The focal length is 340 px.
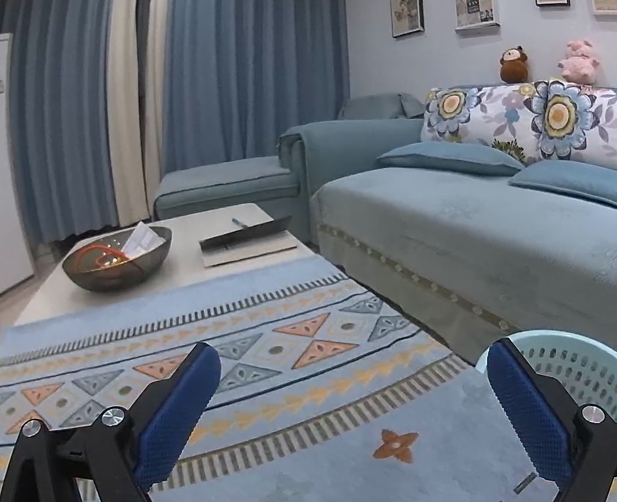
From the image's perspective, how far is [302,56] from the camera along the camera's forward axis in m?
2.416

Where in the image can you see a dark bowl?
(117, 259)

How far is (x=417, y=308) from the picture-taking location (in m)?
0.991

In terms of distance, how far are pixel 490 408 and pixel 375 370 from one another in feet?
0.434

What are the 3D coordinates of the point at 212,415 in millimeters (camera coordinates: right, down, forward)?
(-102, 165, 305)

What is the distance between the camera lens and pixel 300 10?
226.2cm

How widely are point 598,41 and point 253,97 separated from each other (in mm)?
2268

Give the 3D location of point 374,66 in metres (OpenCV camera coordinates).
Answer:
(0.463, -1.415, 2.277)

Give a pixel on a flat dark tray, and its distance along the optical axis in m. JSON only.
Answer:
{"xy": [245, 237], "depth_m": 0.750}

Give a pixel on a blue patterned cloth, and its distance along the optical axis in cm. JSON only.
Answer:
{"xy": [257, 382], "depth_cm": 35.1}

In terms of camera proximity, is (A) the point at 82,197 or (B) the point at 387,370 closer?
(B) the point at 387,370

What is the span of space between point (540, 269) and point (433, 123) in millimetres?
1124

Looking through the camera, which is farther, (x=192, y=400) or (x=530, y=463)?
(x=530, y=463)

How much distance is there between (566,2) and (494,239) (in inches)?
50.72

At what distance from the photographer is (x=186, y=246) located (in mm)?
826

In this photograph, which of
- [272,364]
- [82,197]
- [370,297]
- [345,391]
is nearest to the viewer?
[345,391]

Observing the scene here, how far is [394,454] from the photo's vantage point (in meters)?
0.241

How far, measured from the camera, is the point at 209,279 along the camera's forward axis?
628 millimetres

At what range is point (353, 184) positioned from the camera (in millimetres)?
1283

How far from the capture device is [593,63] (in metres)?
0.814
